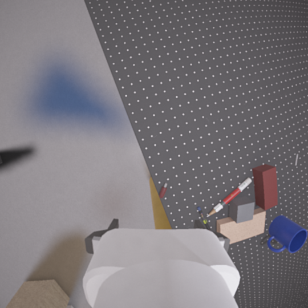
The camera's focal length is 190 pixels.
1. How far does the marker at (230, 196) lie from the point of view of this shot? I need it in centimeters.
44.2 cm.
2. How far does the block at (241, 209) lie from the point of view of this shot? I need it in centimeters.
40.9 cm.
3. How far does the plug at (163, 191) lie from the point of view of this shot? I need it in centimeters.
42.9 cm.
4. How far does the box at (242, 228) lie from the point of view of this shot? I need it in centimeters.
43.9 cm.
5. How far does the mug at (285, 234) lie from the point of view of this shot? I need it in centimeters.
39.8 cm.
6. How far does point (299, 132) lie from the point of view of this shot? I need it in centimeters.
44.9 cm.
